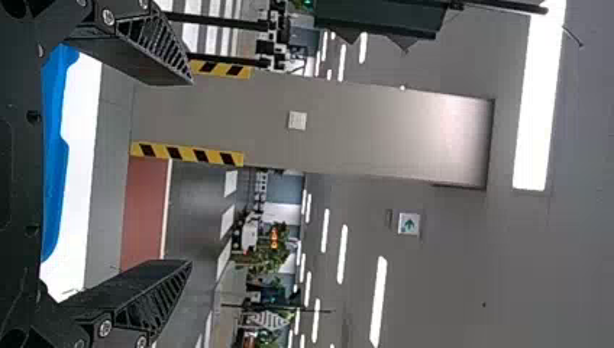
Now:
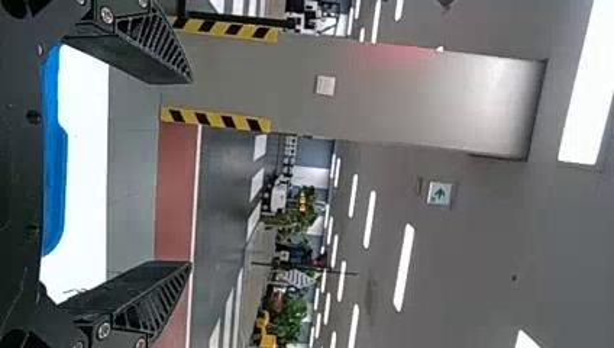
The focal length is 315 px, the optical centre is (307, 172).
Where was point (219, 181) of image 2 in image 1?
[188, 218]
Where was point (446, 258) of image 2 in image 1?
[419, 289]
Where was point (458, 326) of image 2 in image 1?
out of view
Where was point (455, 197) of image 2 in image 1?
[423, 227]
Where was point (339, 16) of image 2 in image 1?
[307, 59]
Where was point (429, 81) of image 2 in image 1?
[394, 117]
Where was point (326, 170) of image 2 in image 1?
[297, 206]
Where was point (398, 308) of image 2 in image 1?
[375, 343]
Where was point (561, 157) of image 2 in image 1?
[514, 185]
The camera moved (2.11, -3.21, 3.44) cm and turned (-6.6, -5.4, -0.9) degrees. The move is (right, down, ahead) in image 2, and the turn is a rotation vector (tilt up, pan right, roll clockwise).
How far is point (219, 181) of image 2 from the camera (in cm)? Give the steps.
Same point in image 1: (188, 218)
Lens distortion: small
With the camera's turn undone = (188, 218) rotated by (6.6, 5.4, 0.9) degrees = (221, 179)
Shift in x = 221 - 219 = 2 px, too small to triangulate
Depth ≈ 427.9 cm
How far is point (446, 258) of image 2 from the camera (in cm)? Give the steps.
Same point in image 1: (419, 289)
Lens distortion: small
With the camera's turn undone = (419, 289) rotated by (6.6, 5.4, 0.9) degrees = (447, 255)
Shift in y = 255 - 258 = -3 px, too small to triangulate
Depth ≈ 332.9 cm
